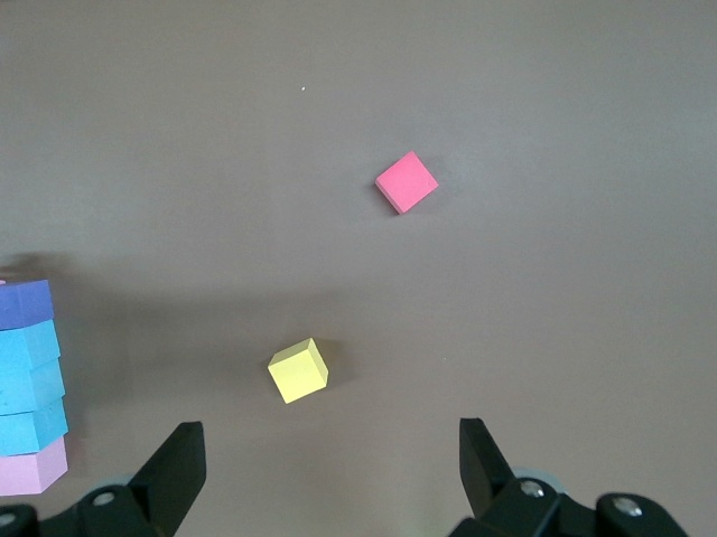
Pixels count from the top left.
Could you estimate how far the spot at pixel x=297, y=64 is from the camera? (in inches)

Looks like 23.9 inches.

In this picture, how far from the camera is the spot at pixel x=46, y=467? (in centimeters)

Somewhere near 63.0 centimeters.

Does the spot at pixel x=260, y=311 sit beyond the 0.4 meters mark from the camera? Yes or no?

Yes

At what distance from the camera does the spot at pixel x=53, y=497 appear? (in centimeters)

68.3 centimeters from the camera.

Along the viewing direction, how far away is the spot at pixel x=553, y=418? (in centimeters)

Roughly 66.5 centimeters.

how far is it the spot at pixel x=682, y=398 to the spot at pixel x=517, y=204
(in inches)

I'd say 15.7 inches.

